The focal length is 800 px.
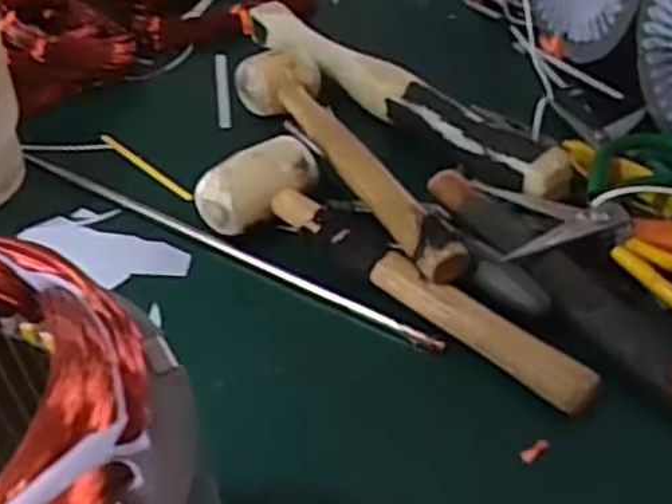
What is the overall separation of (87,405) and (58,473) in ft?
0.06

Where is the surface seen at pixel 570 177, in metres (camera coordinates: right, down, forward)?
(0.144, -0.046, 0.498)

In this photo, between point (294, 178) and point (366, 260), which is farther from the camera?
point (294, 178)

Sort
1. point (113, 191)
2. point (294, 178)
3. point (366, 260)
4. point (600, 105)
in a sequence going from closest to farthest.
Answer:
point (366, 260) < point (294, 178) < point (113, 191) < point (600, 105)

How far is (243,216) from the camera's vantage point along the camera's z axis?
0.48 meters

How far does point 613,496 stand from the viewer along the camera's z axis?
0.39 m

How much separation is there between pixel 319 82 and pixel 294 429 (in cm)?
29.2

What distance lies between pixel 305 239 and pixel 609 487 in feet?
0.70

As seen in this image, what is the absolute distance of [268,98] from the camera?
0.58 meters

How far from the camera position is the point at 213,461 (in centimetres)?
41.2

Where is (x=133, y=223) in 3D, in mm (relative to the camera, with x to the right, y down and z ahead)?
(-134, -19, 527)

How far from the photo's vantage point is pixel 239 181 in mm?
484

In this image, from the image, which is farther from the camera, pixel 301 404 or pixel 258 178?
pixel 258 178

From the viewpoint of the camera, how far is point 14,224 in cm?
52.4

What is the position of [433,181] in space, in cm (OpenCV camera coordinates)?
(6.0, -4.3, 49.7)

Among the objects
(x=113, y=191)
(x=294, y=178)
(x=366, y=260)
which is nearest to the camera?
(x=366, y=260)

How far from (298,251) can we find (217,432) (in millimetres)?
118

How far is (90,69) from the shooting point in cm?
66.9

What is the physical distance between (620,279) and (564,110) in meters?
0.20

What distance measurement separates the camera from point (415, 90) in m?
0.57

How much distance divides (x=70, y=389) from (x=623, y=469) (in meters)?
0.29

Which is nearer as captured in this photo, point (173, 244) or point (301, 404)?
point (301, 404)

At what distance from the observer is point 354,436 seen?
409mm
